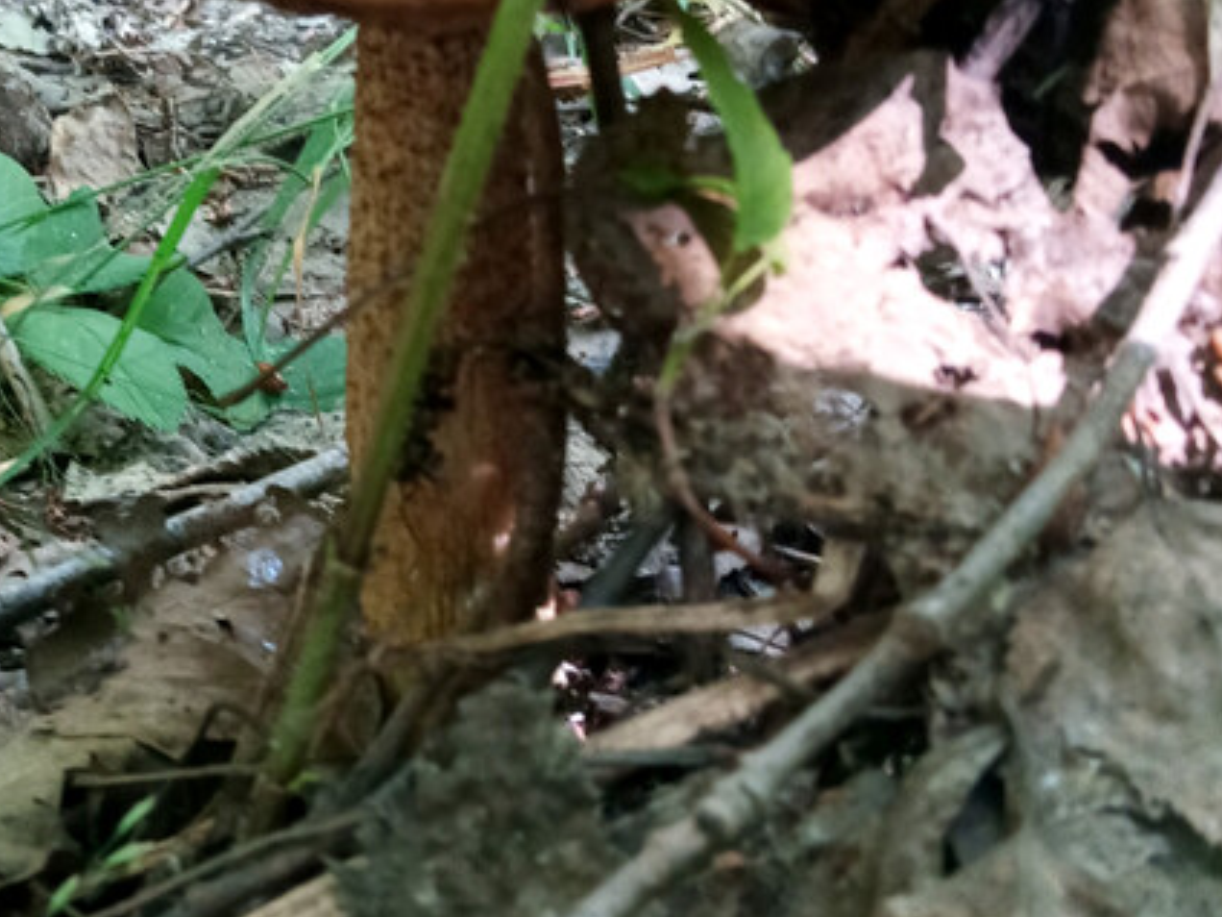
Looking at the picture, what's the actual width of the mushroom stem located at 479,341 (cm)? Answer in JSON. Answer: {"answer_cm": 2.3}
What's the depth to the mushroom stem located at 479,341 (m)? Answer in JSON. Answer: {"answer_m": 0.250}
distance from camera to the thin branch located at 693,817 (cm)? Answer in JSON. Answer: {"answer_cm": 18.9}
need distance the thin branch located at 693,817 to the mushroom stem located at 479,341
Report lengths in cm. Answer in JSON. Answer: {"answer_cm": 7.3}
